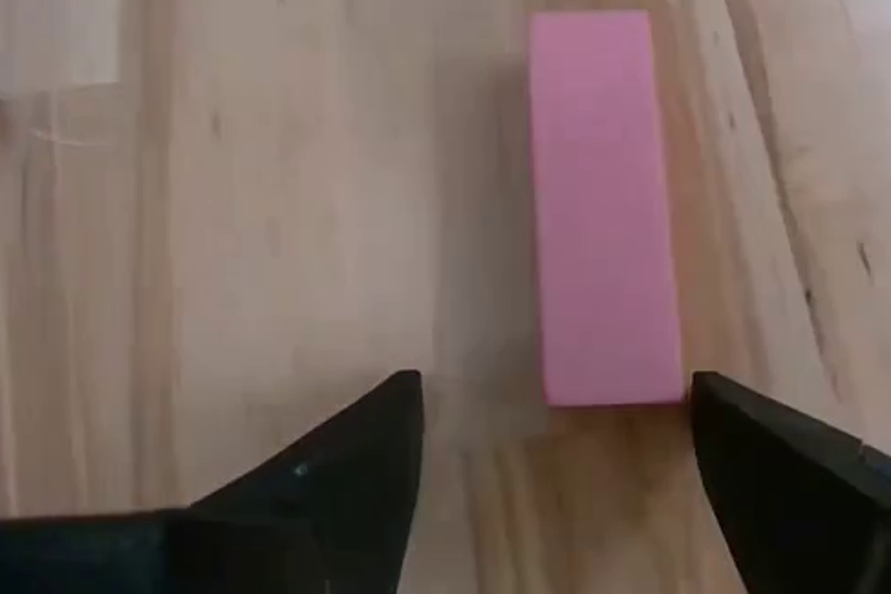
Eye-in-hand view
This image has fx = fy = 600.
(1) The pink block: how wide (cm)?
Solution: Roughly 2.2 cm.
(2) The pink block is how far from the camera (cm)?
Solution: Roughly 10.3 cm.
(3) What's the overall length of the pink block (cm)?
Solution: Roughly 7.1 cm.
